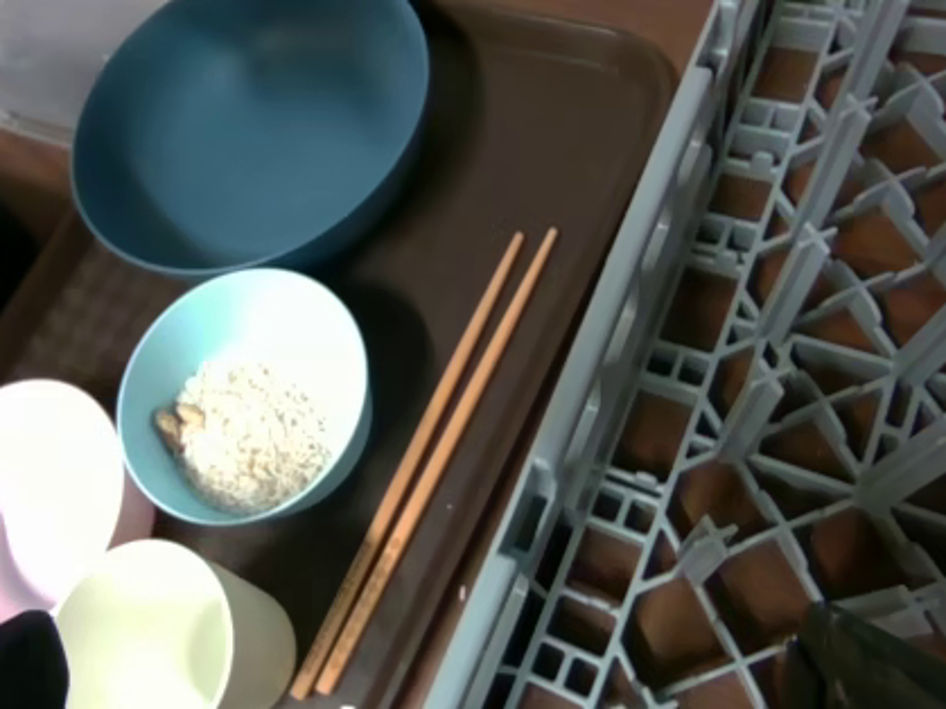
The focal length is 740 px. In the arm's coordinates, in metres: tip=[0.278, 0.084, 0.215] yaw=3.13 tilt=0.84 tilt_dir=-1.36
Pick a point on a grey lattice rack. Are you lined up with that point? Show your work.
Grey lattice rack: at (872, 339)
Where the gripper would land if it went straight down: (547, 688)
Offset right in the picture ≈ 0.141 m
Offset up in the picture ≈ 0.133 m
Picture right, in the arm's axes = (cos(yaw), sin(yaw)) = (cos(3.13), sin(3.13)) = (-1.000, 0.012)
Picture up, in the arm's axes = (-sin(yaw), cos(yaw)) = (-0.012, -1.000)
Move = offset right · picture right + offset up · picture up = 0.141 · (-1.000, 0.012) + 0.133 · (-0.012, -1.000) = (-0.143, -0.131) m
New position = tip + move = (0.278, 0.084) + (-0.143, -0.131) = (0.135, -0.047) m
Distance to move = √((-0.143)² + (-0.131)²) = 0.194 m
Lined up (within 0.02 m)? 0.194 ≥ 0.02, so no
